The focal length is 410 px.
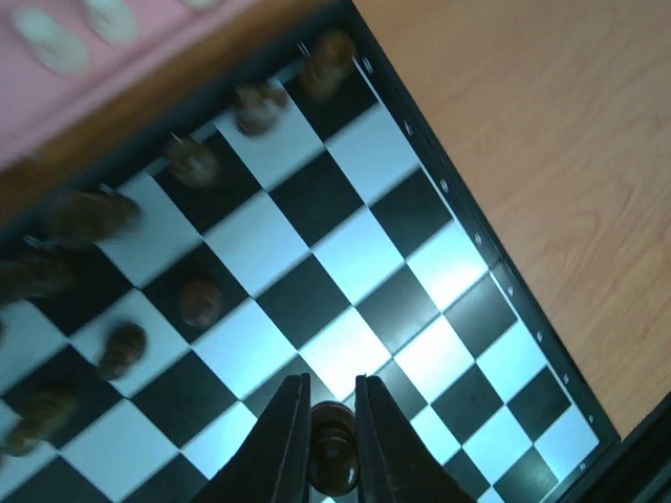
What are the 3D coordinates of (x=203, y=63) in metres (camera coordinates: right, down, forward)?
(-0.054, -0.080, 0.172)

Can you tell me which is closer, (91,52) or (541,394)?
(91,52)

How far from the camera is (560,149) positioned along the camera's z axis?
0.732ft

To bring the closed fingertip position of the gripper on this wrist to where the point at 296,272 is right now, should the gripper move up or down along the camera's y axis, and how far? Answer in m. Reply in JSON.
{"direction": "up", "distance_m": 0.026}

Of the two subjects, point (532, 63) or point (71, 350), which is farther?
point (532, 63)

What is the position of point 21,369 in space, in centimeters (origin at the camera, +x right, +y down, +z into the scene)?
(-11.5, 4.3, 15.1)

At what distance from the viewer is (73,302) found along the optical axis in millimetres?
153

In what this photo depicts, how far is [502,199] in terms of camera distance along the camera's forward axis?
21.7cm

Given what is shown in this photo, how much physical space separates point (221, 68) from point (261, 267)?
8.7cm

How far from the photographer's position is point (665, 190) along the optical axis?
0.246 meters

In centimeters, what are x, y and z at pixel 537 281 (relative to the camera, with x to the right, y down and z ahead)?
(11.5, 1.5, 22.8)

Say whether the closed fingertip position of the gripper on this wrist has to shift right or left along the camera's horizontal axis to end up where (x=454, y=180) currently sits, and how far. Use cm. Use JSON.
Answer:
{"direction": "right", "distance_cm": 5.6}

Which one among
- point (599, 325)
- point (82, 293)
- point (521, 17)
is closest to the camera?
point (82, 293)

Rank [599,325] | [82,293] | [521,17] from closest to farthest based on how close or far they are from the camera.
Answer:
[82,293] < [521,17] < [599,325]

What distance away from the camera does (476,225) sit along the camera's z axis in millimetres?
196

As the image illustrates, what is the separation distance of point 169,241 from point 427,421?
5.72 inches

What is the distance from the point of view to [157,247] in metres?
0.159

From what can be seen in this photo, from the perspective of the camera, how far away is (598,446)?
23.3cm

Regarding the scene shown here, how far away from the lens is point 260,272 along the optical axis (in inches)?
6.70

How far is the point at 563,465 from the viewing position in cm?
22.7

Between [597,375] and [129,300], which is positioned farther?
[597,375]

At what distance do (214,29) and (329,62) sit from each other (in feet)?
0.207

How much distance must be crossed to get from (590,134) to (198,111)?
0.686 feet

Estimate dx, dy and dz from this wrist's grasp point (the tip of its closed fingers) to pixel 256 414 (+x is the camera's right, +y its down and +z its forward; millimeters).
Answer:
(-33, 35, 81)

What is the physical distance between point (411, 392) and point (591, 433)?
12.1 cm

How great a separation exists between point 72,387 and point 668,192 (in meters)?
0.330

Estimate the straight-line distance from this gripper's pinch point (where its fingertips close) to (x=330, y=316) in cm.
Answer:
8.5
